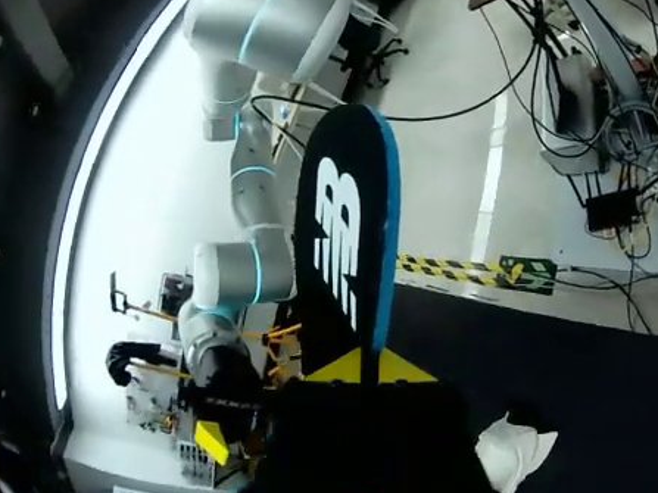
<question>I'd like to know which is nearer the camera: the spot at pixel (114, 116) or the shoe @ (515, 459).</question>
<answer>shoe @ (515, 459)</answer>
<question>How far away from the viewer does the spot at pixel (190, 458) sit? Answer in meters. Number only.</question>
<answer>2.67</answer>
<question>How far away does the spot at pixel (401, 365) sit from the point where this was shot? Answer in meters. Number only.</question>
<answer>0.10</answer>
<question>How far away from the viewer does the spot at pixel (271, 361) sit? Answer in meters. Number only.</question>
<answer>3.22</answer>
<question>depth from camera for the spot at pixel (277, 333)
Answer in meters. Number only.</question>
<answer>2.58</answer>
